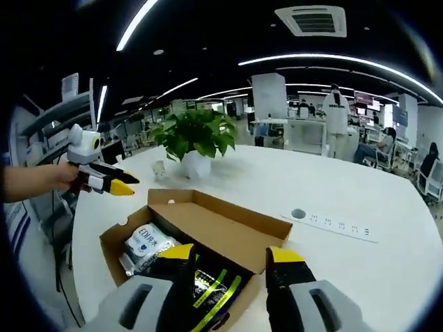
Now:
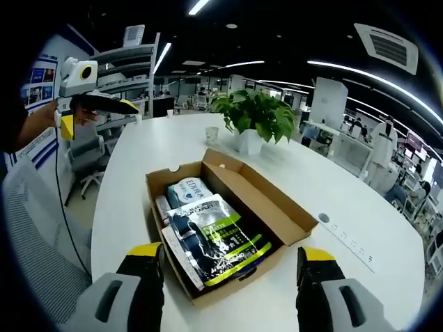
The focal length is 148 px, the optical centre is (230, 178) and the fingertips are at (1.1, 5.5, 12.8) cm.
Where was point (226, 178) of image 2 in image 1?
[175, 215]
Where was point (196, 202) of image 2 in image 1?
[151, 252]
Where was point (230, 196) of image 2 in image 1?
[182, 235]
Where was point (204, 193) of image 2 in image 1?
[157, 239]
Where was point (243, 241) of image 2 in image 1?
[209, 283]
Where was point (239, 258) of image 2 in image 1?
[207, 306]
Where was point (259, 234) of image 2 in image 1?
[224, 270]
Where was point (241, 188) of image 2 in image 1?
[194, 221]
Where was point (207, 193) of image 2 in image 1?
[160, 239]
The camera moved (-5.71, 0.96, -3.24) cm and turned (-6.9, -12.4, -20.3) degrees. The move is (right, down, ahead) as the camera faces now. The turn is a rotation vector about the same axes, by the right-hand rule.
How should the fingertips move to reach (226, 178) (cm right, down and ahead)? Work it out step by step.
In image 1: (175, 215)
Lens distortion: too large to triangulate
Estimated depth ≈ 35.3 cm
Right of the camera ≈ -0.8 cm
Down from the camera ≈ 0.0 cm
Offset = (right, down, depth) - fingertips = (-0.8, 0.0, 35.3) - (1.1, 5.5, 12.8) = (-1.9, -5.5, 22.5) cm
Is that point where the fingertips would close? no
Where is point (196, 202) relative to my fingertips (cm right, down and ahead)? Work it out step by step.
In image 1: (151, 252)
Lens distortion: too large to triangulate
Estimated depth ≈ 28.4 cm
Right of the camera ≈ -6.7 cm
Down from the camera ≈ 4.7 cm
Offset = (right, down, depth) - fingertips = (-6.7, 4.7, 28.4) - (1.1, 5.5, 12.8) = (-7.8, -0.8, 15.6) cm
Is that point where the fingertips would close? no
